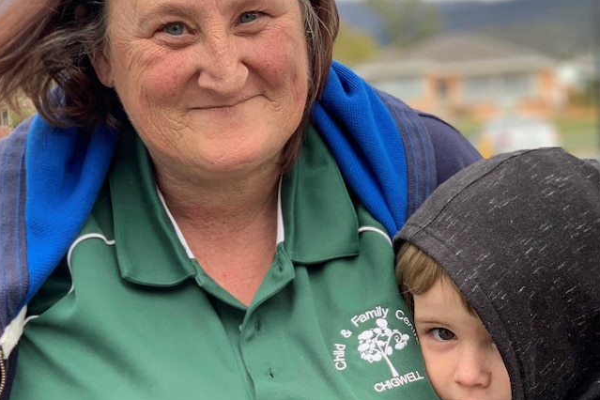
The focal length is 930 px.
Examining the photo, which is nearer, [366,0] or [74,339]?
[74,339]

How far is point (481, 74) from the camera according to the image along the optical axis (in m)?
62.3

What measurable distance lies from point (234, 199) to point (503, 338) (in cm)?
70

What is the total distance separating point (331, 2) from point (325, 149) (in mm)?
345

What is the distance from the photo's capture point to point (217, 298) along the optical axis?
190 cm

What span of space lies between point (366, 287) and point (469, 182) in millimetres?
338

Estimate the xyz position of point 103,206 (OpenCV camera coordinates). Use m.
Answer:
(-0.43, 0.01, 2.07)

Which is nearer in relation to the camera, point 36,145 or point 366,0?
point 36,145

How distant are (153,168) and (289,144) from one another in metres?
0.31

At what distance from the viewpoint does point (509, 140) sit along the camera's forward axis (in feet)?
78.2

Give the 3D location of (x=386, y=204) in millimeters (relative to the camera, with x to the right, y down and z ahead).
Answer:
(196, 10, 2113)

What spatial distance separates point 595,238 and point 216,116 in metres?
0.78

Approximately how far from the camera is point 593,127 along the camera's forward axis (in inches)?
1756

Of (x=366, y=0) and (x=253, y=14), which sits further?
(x=366, y=0)

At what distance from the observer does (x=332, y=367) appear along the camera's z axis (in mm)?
1835

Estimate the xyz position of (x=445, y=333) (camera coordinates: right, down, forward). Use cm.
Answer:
(29, 27, 185)

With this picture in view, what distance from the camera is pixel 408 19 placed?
76.2 meters

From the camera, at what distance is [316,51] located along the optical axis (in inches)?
83.5

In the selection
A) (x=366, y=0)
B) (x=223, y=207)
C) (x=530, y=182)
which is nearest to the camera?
(x=530, y=182)

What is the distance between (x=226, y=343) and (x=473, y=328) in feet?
1.59

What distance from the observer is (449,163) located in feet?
7.31

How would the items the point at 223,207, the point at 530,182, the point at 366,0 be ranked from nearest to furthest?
the point at 530,182 < the point at 223,207 < the point at 366,0

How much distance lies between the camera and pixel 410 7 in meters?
76.2
